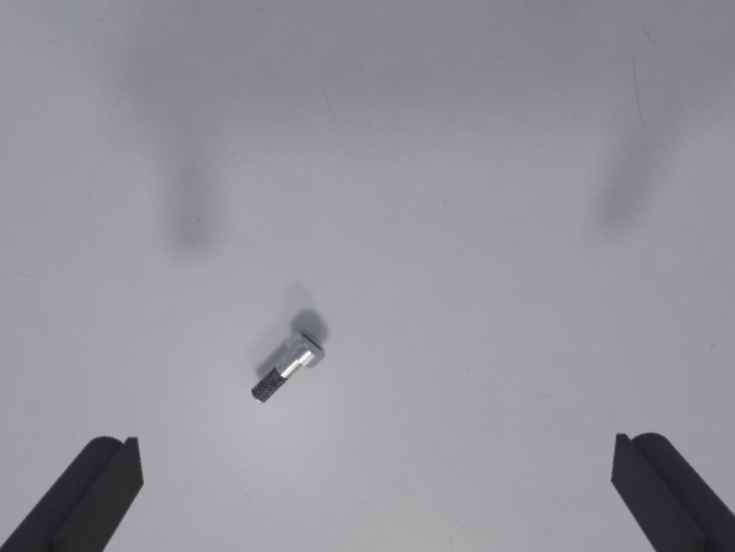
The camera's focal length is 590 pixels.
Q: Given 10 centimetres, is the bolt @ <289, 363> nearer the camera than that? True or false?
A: false
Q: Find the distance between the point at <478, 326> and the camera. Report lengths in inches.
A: about 7.1 inches
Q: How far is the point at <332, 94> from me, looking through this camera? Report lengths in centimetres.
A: about 15.8 centimetres
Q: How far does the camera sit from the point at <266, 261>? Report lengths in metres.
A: about 0.172 metres
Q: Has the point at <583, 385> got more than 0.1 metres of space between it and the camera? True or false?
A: true
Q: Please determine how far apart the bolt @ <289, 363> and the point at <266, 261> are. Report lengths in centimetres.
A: about 3.1 centimetres
